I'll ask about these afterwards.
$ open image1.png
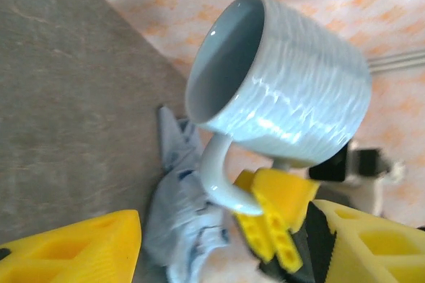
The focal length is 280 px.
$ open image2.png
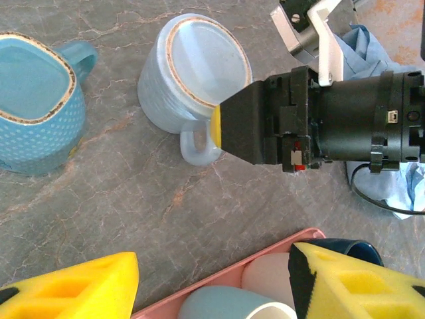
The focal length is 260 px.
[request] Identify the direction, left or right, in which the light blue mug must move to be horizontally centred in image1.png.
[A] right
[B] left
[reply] B
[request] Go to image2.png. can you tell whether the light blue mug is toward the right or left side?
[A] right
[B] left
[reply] B
